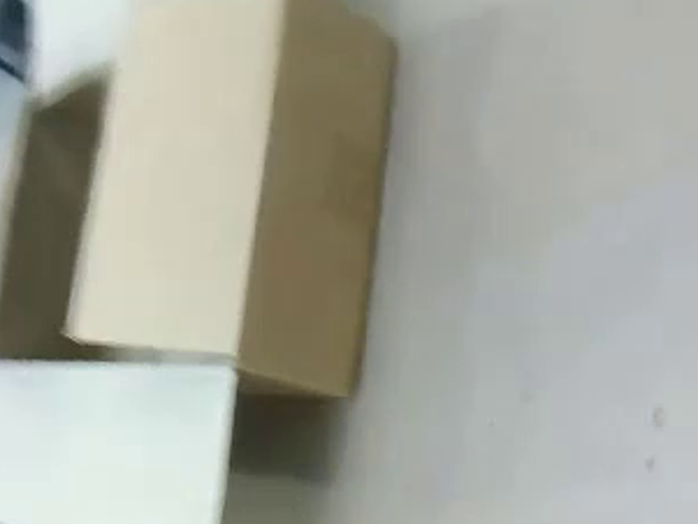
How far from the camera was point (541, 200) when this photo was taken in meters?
0.47

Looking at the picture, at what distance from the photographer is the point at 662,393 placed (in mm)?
391

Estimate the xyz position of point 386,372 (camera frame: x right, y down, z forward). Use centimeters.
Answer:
(2.3, 6.7, 51.0)

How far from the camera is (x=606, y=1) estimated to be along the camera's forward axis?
18.38 inches

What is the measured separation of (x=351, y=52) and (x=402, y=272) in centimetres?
14.7

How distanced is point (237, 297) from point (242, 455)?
6.74 inches

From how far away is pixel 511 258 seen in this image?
0.47 meters

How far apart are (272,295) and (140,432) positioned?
12.5cm

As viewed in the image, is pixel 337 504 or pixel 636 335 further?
pixel 337 504

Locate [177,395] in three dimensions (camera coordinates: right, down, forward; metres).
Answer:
(-0.100, 0.078, 0.480)

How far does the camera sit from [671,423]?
1.257 feet

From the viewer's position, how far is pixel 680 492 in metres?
0.37

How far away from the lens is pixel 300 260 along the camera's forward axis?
1.603 ft

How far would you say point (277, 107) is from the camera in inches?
18.89

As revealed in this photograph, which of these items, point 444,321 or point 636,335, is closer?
point 636,335

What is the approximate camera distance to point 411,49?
0.56m

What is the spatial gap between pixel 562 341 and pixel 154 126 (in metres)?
0.27

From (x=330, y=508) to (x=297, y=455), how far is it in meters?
0.05

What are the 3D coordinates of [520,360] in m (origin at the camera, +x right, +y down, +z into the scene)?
(0.094, 0.052, 0.449)

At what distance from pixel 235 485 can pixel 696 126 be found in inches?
15.18

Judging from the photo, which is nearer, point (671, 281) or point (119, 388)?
point (671, 281)
